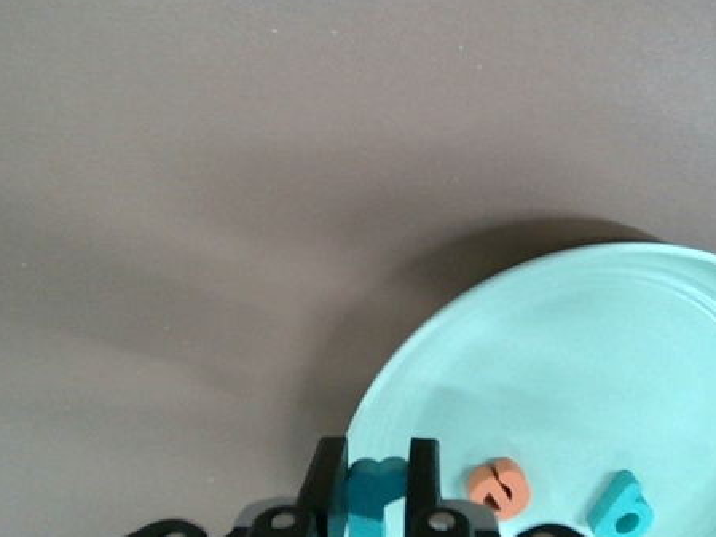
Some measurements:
From the viewpoint of this photo, the spot at (x=552, y=287) is 22.0 centimetres away.
From the lens, the spot at (x=7, y=536) is about 26.6 centimetres away.
The spot at (x=506, y=101) is at a depth of 20.9 centimetres.
The camera is separated from the spot at (x=286, y=228) by 22.4 centimetres.
Relative to the camera, the spot at (x=420, y=198) sits at a depth of 22.1 centimetres.
